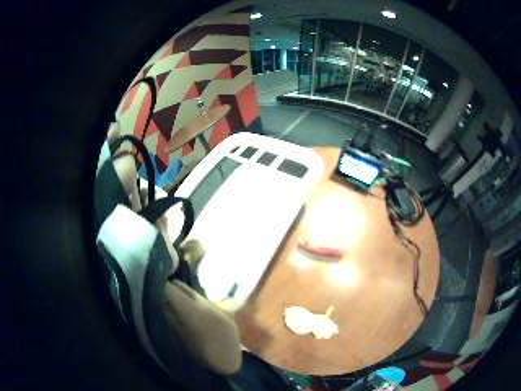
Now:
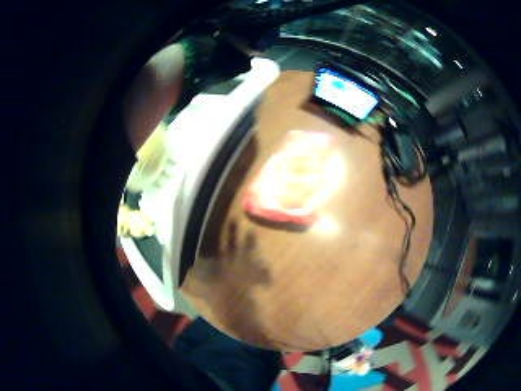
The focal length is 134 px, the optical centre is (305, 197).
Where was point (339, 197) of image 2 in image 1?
[358, 243]
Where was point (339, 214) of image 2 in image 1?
[359, 254]
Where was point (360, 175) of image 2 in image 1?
[372, 224]
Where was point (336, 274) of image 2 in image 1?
[360, 299]
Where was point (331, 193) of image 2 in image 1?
[352, 240]
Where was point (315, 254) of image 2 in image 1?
[343, 285]
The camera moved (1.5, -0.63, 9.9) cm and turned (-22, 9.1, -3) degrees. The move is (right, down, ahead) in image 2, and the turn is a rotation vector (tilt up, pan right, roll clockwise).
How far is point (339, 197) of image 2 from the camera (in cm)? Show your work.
In image 1: (358, 243)
Lens distortion: too large to triangulate
Estimated depth ≈ 23.0 cm
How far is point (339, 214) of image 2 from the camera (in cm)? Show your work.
In image 1: (359, 254)
Lens distortion: too large to triangulate
Estimated depth ≈ 22.5 cm
